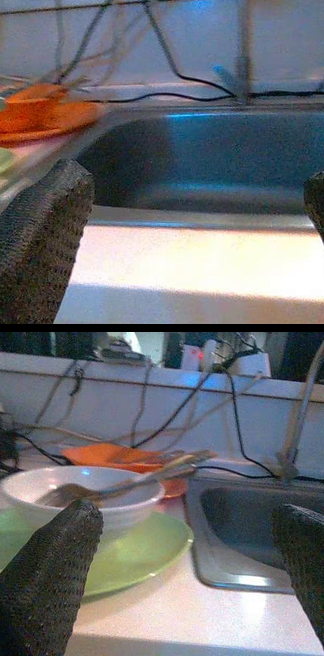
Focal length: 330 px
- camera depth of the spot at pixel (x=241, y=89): 60.2cm
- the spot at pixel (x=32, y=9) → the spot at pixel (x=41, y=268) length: 71.5cm
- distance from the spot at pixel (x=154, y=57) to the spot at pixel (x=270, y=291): 56.0cm
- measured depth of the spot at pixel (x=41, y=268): 6.9cm
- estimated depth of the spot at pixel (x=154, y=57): 66.2cm
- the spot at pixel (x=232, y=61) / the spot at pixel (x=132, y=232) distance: 47.9cm
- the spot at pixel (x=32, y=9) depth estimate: 66.0cm
